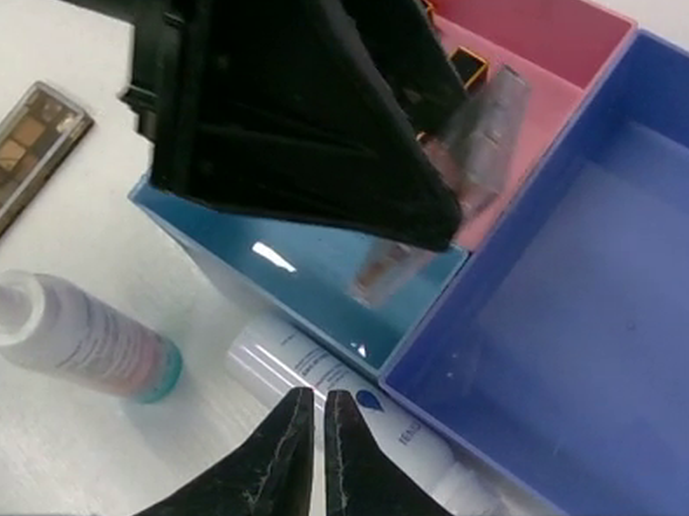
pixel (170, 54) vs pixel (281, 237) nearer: pixel (170, 54)
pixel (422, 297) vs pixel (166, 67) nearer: pixel (166, 67)
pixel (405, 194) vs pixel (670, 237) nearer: pixel (405, 194)
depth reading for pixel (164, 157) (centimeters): 18.4
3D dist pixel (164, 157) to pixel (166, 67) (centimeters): 2.4
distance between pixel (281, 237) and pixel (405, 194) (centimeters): 23.4
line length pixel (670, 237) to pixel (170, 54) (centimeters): 31.3
